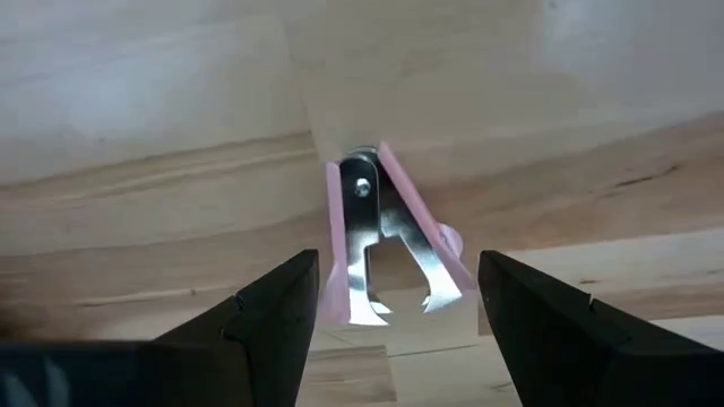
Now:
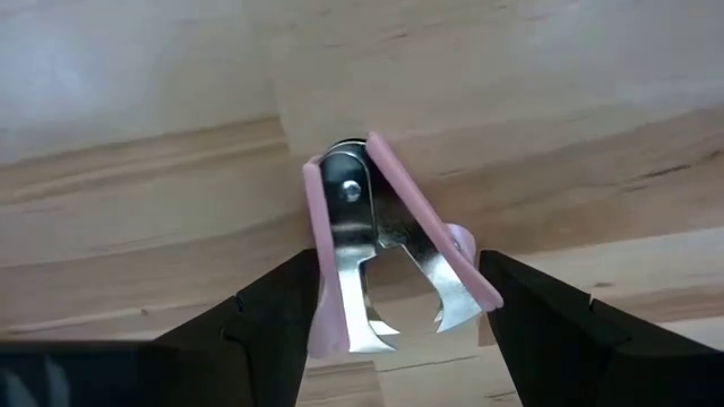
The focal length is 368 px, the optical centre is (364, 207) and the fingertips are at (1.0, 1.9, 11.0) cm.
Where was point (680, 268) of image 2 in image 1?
[660, 268]
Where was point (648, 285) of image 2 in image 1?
[629, 283]
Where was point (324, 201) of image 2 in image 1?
[340, 195]
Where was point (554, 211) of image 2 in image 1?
[539, 214]
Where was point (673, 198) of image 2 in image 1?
[644, 205]
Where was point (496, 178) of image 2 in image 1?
[487, 184]
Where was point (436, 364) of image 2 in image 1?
[440, 352]
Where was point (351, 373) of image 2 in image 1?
[365, 357]
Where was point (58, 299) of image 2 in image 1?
[124, 277]
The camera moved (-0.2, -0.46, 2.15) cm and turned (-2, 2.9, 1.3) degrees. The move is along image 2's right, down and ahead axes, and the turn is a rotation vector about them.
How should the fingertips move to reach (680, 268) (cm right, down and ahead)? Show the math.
In image 1: (660, 268)
Lens distortion: small
With the camera's turn undone = (660, 268) rotated by (2, -2.9, -1.3) degrees = (630, 247)
Disparity in x = 630 − 680 = -50 px
Pixels from centre = 630 − 364 = 266 px
Depth = (focal length × move right − pixels from centre × move ahead) ÷ disparity = (368 × (-0.2) − 266 × 2.15) ÷ (-50) = (-73.6 − 571.9) ÷ (-50) = -645.5 ÷ (-50) = 12.9 cm
Right of the camera = (x − centre x) × depth ÷ focal length = (680 − 364) × 12.9 ÷ 368 = 11.1 cm
Down from the camera = (y − centre y) × depth ÷ focal length = (268 − 207) × 12.9 ÷ 368 = 2.1 cm
From the fingertips = (right, down, depth) − fingertips = (11.1, 2.1, 12.9) − (1.0, 1.9, 11.0) = (10.1, 0.2, 1.9) cm
Between the fingers? no
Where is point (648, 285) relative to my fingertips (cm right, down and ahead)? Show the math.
In image 1: (629, 283)
Lens distortion: small
With the camera's turn undone = (629, 283) rotated by (2, -2.9, -1.3) degrees = (602, 262)
Disparity in x = 602 − 648 = -46 px
Pixels from centre = 602 − 364 = 238 px
Depth = (focal length × move right − pixels from centre × move ahead) ÷ disparity = (368 × (-0.2) − 238 × 2.15) ÷ (-46) = (-73.6 − 511.7) ÷ (-46) = -585.3 ÷ (-46) = 12.7 cm
Right of the camera = (x − centre x) × depth ÷ focal length = (648 − 364) × 12.7 ÷ 368 = 9.8 cm
Down from the camera = (y − centre y) × depth ÷ focal length = (285 − 207) × 12.7 ÷ 368 = 2.7 cm
From the fingertips = (right, down, depth) − fingertips = (9.8, 2.7, 12.7) − (1.0, 1.9, 11.0) = (8.8, 0.8, 1.7) cm
Between the fingers? no
